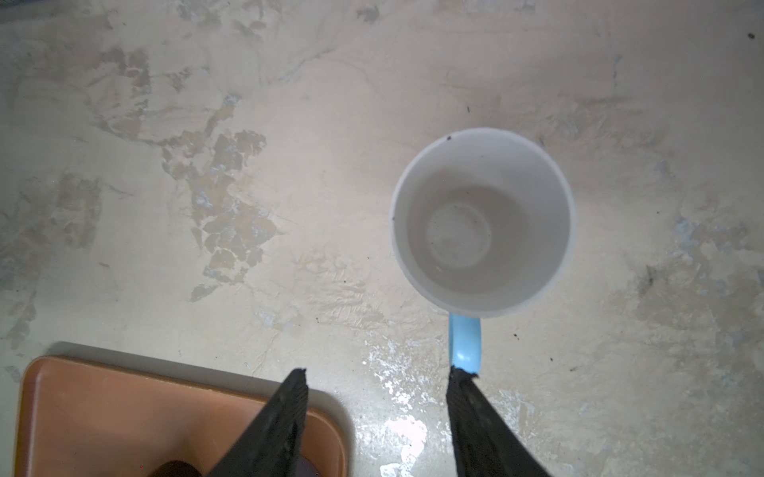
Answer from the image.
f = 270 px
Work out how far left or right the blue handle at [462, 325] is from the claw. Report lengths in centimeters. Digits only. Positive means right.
4.3
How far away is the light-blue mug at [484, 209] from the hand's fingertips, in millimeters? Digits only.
166
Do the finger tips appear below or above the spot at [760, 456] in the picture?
above
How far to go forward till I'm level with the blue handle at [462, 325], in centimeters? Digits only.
3.7
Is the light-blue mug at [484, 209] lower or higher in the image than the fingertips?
higher
